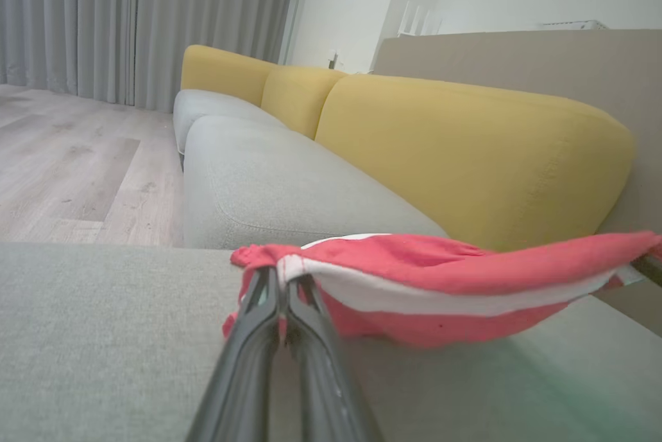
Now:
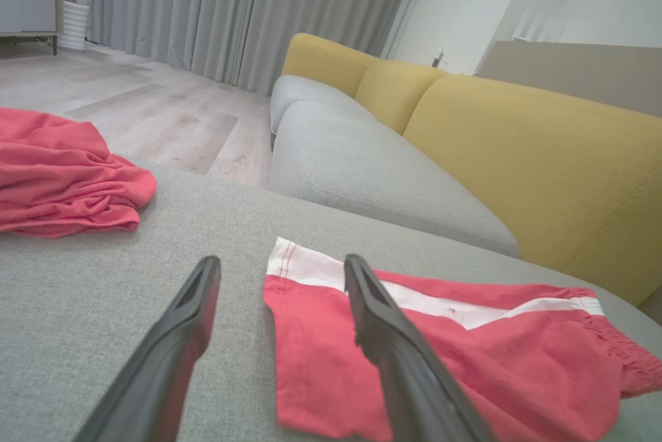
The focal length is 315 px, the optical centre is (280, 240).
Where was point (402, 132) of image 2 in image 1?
[314, 137]
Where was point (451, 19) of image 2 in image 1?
[338, 21]
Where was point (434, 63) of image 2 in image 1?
[330, 65]
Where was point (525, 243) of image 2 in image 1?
[457, 236]
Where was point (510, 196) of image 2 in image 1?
[432, 191]
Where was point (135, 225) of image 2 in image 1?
out of view
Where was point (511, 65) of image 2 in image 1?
[402, 61]
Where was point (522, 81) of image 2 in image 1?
[415, 75]
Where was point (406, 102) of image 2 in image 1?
[312, 106]
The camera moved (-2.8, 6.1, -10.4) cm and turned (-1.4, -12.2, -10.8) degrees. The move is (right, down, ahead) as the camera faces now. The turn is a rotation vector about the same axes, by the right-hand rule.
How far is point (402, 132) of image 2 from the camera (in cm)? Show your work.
Same point in image 1: (314, 137)
Lens distortion: small
Corrected for the turn = (314, 137) rotated by (1.4, 12.2, 10.8) degrees = (406, 138)
Parallax in y = 138 - 132 = 6 px, too small to triangulate
Depth by eye: about 165.0 cm
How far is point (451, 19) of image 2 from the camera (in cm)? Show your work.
Same point in image 1: (338, 21)
Lens distortion: too large to triangulate
Depth by eye: about 199.5 cm
